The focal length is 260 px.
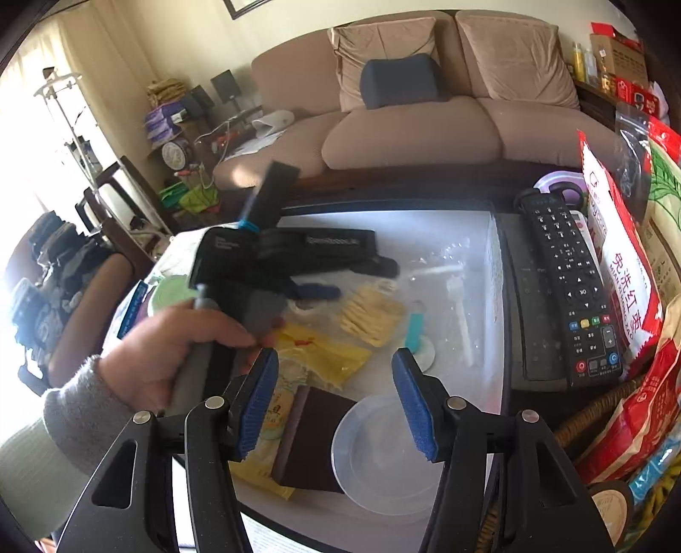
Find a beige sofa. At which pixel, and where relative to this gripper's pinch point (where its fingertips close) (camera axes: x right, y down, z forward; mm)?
[409, 123], offset (261, -590, 643)

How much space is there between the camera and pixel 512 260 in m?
0.186

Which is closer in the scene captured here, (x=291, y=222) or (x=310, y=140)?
(x=291, y=222)

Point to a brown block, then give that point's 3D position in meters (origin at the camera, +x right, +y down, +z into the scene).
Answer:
(315, 438), at (-0.016, 0.138, 0.201)

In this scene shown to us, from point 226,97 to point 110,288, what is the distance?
4.545 feet

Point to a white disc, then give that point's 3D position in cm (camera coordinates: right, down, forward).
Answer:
[425,355], at (10.3, 8.3, 27.6)

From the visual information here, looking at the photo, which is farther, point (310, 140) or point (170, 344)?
point (310, 140)

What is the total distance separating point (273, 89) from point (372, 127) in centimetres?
84.3

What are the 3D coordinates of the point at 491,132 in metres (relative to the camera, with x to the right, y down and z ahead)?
(0.519, -0.492, 0.646)

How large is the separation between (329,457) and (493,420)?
18.6 cm

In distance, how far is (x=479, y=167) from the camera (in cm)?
71.4

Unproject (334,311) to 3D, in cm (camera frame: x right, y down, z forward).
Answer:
(0.0, 3.7, 33.1)

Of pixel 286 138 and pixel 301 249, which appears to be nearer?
pixel 301 249

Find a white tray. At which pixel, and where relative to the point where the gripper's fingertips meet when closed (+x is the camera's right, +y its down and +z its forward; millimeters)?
(485, 238), offset (181, -89, 146)

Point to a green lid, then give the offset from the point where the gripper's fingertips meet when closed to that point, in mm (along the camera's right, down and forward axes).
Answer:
(170, 294), offset (-294, -15, 275)

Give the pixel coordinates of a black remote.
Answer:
(570,289)

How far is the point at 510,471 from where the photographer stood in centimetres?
4.7

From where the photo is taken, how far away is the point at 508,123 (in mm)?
630

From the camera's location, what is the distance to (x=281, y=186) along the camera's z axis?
19.8 cm

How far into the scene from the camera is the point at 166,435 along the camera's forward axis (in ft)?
0.197

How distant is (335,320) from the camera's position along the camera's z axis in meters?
0.325

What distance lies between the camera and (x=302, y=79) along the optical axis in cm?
109.3
